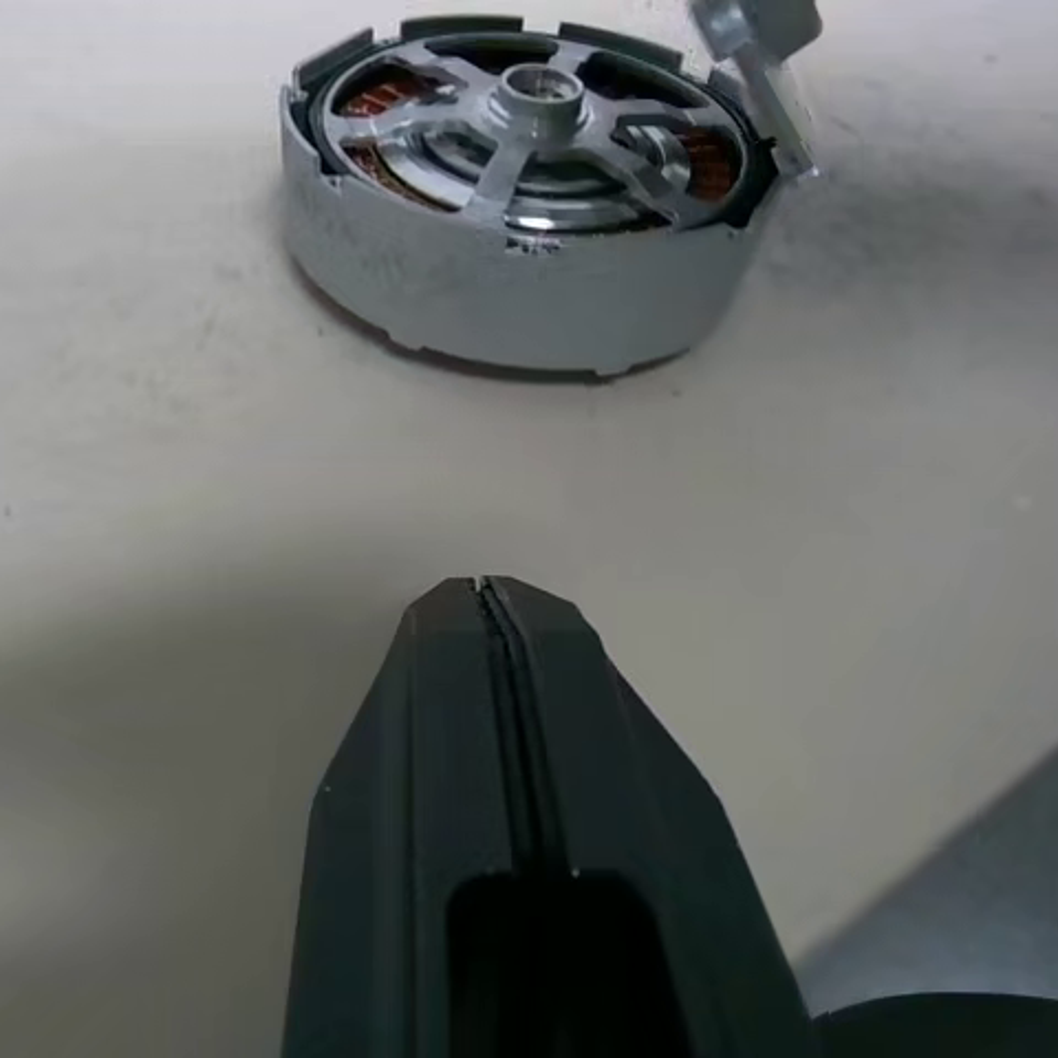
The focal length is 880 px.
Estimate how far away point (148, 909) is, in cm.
8.8
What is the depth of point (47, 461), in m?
0.129
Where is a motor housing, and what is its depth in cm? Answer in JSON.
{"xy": [519, 265], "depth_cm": 13.7}
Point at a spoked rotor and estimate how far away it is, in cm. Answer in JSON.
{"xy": [532, 122], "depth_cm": 15.4}
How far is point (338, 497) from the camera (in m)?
0.130
